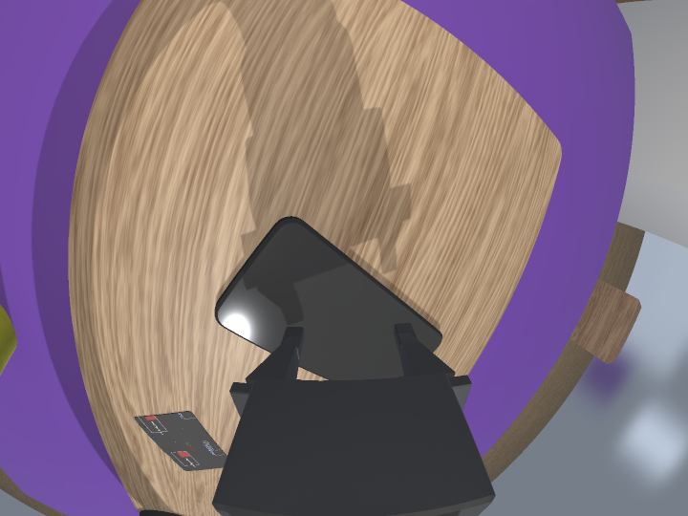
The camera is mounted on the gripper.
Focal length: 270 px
Query: Where along the depth axis is the phone @ column 320, row 304, counting from the camera? In millimetres, please.
Result: ~144 mm.
Query: Could you estimate how far the card @ column 183, row 440 is from the camera? In millimetres, please.
Result: ~157 mm.
Query: Along the viewing direction, how far away is the surface at column 251, row 190? In millimetres, please.
Result: ~122 mm.
